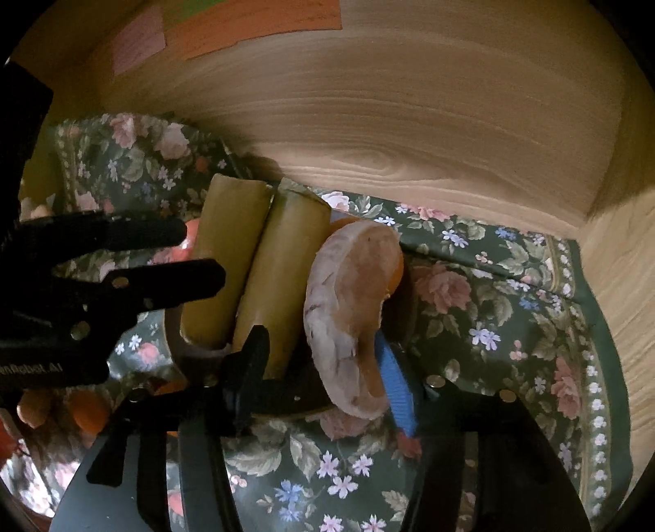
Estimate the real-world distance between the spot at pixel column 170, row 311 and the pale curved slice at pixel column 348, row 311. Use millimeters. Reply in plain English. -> Around 144 mm.
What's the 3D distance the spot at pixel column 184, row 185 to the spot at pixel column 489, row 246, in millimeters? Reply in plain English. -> I get 342 mm.
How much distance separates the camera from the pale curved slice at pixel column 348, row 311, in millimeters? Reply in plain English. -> 116 mm.
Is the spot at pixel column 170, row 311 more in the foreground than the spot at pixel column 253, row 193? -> Nope.
